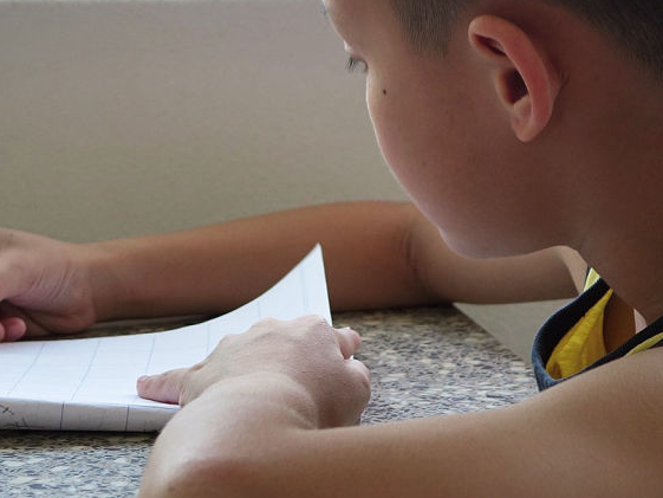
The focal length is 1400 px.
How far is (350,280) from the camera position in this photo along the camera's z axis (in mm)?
945

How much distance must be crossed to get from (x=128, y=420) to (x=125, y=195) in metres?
0.49

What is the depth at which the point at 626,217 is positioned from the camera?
647mm

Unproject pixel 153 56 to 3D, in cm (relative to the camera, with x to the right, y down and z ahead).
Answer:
(-14, -15, 110)

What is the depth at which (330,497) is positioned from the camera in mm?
452

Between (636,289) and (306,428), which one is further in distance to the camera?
(636,289)

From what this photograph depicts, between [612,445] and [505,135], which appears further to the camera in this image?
[505,135]

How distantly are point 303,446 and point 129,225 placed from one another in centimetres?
67

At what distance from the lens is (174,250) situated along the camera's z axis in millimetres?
963

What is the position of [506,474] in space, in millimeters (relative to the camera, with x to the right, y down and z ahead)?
(57, 73, 456)

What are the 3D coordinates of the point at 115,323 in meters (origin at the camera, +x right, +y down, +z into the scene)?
(-0.15, 0.05, 0.96)

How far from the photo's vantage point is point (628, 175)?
64 cm

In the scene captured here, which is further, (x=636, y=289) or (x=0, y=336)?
(x=0, y=336)

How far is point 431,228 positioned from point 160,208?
27 centimetres

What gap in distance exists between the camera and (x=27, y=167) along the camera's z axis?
3.61 feet

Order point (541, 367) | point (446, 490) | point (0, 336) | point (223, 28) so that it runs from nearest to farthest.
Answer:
point (446, 490) → point (541, 367) → point (0, 336) → point (223, 28)

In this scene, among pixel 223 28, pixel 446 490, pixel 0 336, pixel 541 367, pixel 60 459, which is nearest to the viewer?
pixel 446 490

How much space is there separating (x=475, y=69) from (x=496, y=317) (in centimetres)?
57

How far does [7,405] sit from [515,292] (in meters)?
0.42

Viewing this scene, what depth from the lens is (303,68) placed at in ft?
3.66

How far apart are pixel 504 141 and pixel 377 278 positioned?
323mm

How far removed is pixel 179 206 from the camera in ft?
3.68

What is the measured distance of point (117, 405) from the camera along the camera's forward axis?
653mm
